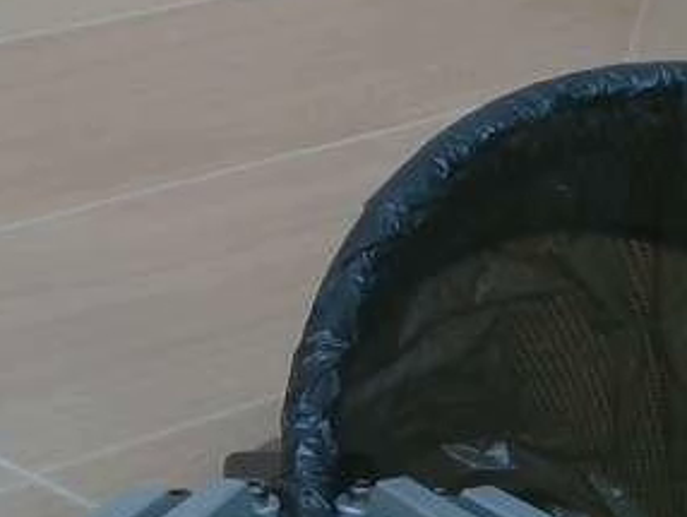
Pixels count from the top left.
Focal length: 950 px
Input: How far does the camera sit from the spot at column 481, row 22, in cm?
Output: approximately 63.8 cm
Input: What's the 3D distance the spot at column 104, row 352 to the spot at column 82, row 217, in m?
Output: approximately 0.084 m
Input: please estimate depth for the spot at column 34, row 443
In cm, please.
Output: approximately 43.2 cm
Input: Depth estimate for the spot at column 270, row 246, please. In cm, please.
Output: approximately 51.5 cm
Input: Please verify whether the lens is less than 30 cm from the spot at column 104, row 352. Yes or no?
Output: no
